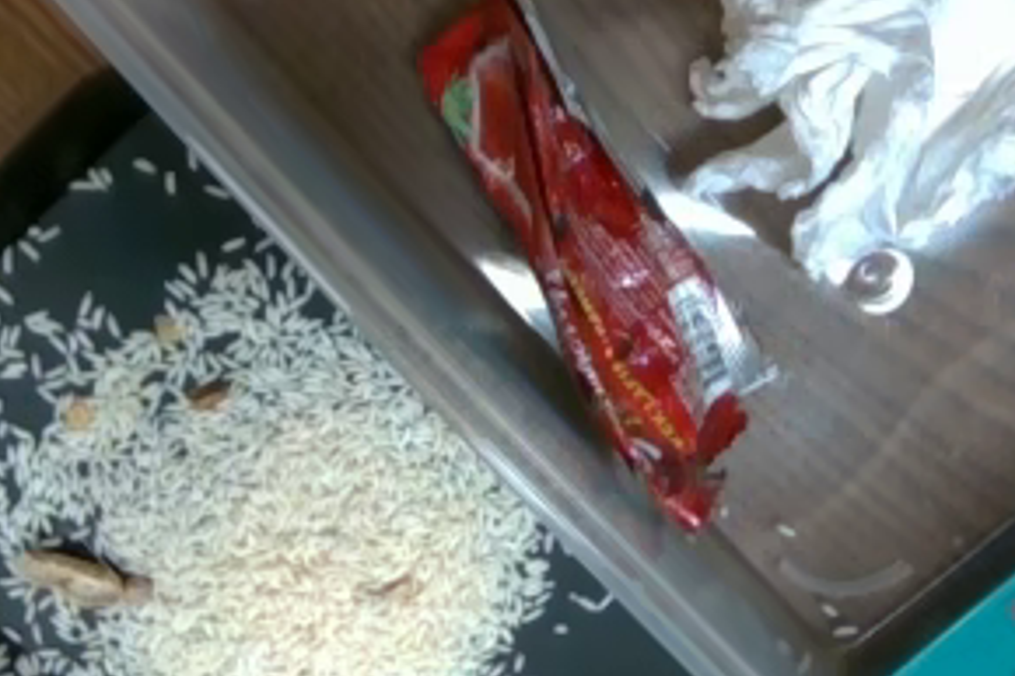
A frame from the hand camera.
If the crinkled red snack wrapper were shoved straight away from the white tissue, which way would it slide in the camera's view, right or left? left
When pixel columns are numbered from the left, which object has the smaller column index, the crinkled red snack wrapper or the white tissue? the crinkled red snack wrapper
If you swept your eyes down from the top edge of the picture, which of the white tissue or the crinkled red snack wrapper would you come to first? the white tissue
